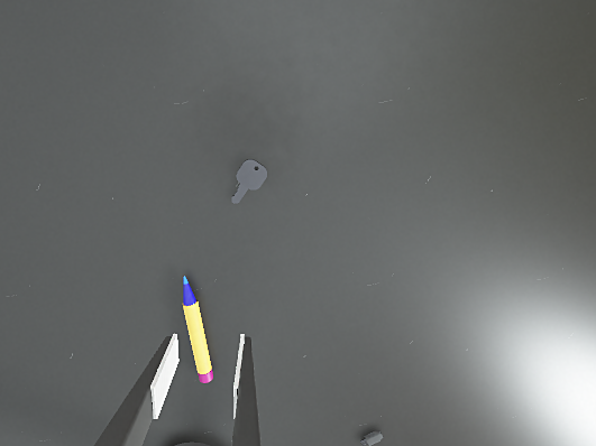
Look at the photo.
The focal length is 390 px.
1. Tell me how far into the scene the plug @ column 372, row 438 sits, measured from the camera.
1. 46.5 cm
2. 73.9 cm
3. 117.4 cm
1. 46.5 cm
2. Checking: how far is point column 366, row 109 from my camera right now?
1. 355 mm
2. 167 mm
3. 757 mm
1. 355 mm
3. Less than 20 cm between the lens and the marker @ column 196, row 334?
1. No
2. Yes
1. No
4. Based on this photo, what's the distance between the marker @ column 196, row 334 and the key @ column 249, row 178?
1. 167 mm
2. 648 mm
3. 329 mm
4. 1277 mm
1. 167 mm
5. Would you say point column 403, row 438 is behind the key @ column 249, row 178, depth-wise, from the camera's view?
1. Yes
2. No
1. Yes
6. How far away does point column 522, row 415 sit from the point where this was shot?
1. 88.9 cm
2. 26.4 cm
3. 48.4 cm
3. 48.4 cm
